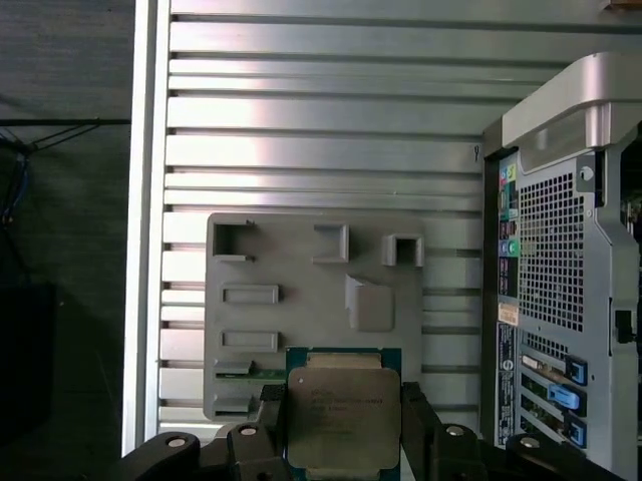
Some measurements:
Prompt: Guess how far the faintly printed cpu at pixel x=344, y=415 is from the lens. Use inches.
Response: 5.9 inches.

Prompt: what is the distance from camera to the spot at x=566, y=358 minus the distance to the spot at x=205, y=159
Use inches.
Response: -5.2 inches.

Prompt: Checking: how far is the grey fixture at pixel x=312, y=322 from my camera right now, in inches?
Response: 15.7 inches.

